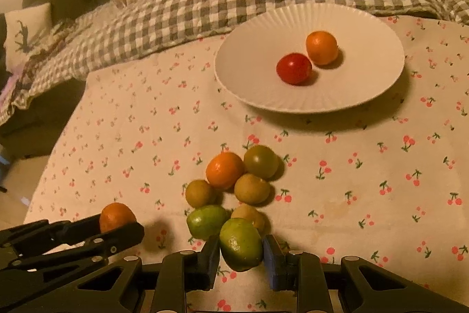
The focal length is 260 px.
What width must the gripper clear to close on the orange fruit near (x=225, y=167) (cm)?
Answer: About 3.4 centimetres.
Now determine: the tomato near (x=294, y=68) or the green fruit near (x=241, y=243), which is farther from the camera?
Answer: The tomato.
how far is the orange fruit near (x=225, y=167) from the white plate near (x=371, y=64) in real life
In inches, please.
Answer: About 7.6 inches.
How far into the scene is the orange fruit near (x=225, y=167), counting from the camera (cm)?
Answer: About 21.7 centimetres.
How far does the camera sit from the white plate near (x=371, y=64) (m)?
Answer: About 0.235 metres.
